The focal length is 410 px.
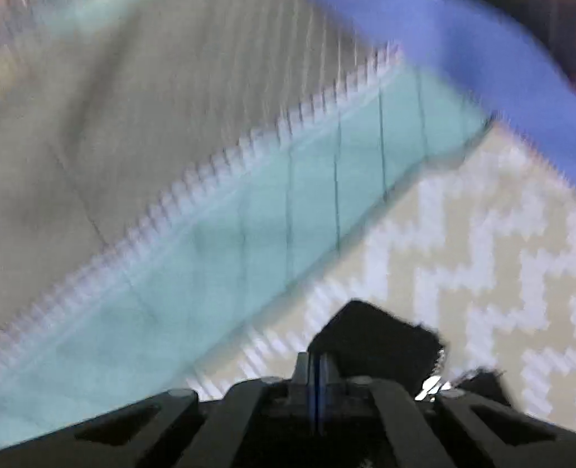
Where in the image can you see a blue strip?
[547,95]

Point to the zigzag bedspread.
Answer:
[547,268]

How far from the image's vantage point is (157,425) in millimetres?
70

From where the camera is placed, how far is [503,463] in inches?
2.09

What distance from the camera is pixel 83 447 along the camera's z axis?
59 millimetres

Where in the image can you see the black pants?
(380, 343)

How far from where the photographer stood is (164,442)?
66 millimetres

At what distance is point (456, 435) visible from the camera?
0.07 m

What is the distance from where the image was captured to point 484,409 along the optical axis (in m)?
0.07

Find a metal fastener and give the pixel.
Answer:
(432,385)
